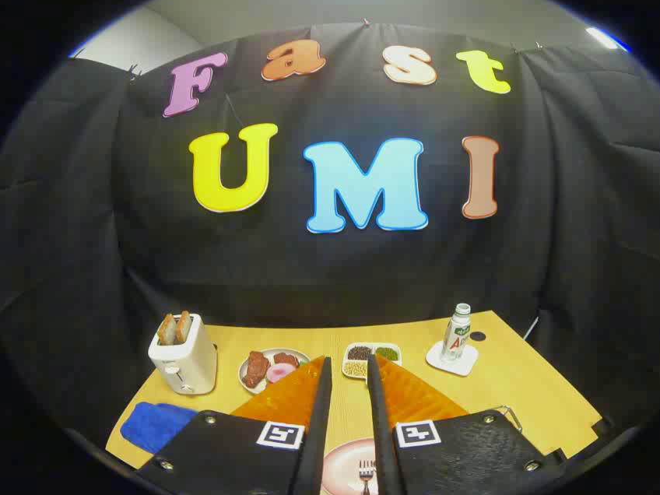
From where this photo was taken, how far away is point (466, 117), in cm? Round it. 58
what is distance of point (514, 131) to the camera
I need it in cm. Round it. 58
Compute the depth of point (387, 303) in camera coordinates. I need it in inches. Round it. 29
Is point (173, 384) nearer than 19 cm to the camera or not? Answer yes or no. no
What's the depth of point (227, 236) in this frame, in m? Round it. 0.67
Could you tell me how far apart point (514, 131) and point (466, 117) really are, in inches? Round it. 8
